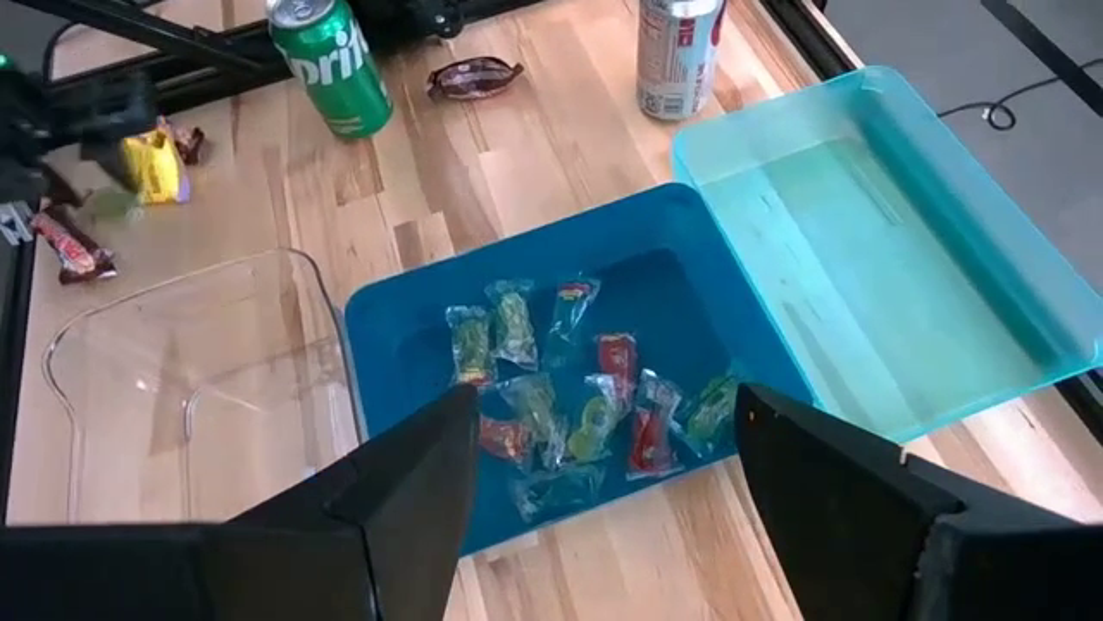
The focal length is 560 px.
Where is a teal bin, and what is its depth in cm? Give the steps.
Position in the image: (936, 311)
Opposite edges: (796, 93), (993, 405)
Apparent size = sqrt((993 - 796)^2 + (405 - 93)^2) = 369 px
Physical size: about 26.1 cm
Distance = focal length * physical size / apparent size = 560 * 26.1 / 369 = 39.6 cm
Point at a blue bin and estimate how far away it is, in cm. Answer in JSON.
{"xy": [645, 242], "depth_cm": 43.5}
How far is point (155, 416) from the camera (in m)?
0.422
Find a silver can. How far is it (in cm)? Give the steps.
Position in the image: (691, 37)
Opposite edges: (637, 58), (713, 60)
Apparent size = sqrt((713 - 637)^2 + (60 - 58)^2) = 76 px
Physical size: about 6.0 cm
Distance = focal length * physical size / apparent size = 560 * 6.0 / 76 = 44.2 cm
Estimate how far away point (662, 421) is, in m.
0.370
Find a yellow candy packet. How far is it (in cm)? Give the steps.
Position in the image: (155, 164)
Opposite edges: (131, 174), (180, 157)
Apparent size = sqrt((180 - 131)^2 + (174 - 157)^2) = 52 px
Physical size: about 4.5 cm
Distance = focal length * physical size / apparent size = 560 * 4.5 / 52 = 48.5 cm
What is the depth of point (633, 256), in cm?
44.3
